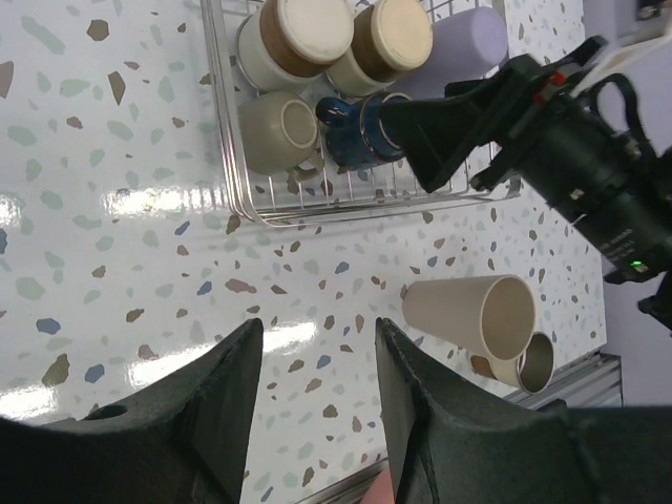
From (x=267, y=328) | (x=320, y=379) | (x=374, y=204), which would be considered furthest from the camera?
(x=374, y=204)

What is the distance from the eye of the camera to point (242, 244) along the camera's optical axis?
0.392 m

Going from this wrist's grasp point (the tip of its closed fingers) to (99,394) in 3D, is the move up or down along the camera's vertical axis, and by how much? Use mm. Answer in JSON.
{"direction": "down", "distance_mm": 89}

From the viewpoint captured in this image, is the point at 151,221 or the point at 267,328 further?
the point at 267,328

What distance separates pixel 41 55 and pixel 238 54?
148mm

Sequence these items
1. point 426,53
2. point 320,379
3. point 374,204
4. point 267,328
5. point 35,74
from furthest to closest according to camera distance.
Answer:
point 374,204, point 320,379, point 267,328, point 426,53, point 35,74

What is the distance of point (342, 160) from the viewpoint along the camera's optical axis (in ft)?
1.334

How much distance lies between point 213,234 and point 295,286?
9.8 centimetres

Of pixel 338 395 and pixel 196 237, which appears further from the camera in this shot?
pixel 338 395

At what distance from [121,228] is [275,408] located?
0.224 meters

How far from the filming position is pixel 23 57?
30.3 centimetres

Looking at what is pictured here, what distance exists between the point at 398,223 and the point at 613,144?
0.268 metres

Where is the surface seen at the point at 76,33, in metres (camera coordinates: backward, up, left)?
(-0.320, 0.176, 0.211)

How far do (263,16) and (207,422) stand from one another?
0.314 metres

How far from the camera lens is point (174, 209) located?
36.0 centimetres

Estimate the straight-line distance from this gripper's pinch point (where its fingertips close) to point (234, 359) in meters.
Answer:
0.048

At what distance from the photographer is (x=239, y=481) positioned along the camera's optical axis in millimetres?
111

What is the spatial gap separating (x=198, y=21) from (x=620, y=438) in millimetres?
434

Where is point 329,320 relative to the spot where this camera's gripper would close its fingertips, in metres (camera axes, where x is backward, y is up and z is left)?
(-0.295, -0.046, 0.006)

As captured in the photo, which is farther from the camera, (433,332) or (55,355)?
(433,332)

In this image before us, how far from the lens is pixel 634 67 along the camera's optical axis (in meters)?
0.691

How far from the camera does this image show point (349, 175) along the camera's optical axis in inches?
17.91

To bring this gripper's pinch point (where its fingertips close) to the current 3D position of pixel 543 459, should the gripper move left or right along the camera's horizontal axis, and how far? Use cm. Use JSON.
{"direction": "right", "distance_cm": 2.7}

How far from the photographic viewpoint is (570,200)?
25.6cm

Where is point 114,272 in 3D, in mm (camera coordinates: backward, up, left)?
(-335, -14, 188)

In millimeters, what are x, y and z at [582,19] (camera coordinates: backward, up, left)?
(-708, 413, -419)

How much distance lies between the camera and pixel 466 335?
399 millimetres
